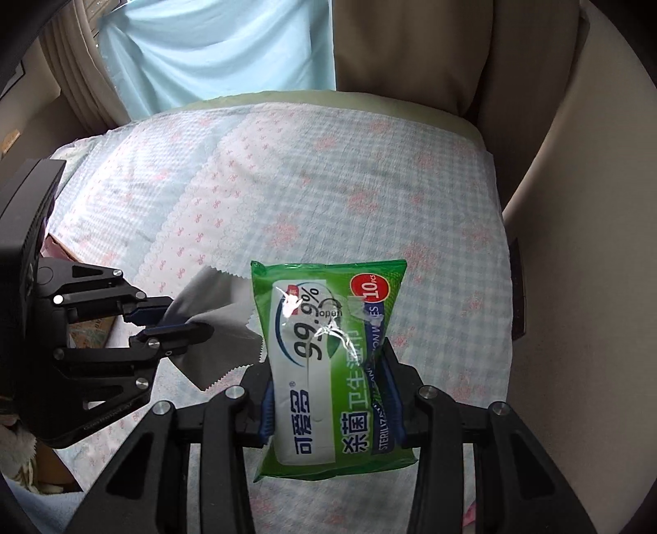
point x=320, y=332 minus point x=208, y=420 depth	3.2 centimetres
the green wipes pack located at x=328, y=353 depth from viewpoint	9.2 centimetres
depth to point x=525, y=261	44.8 centimetres
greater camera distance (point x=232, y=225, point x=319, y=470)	point x=232, y=225
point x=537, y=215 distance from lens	41.0 centimetres
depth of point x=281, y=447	7.9 centimetres
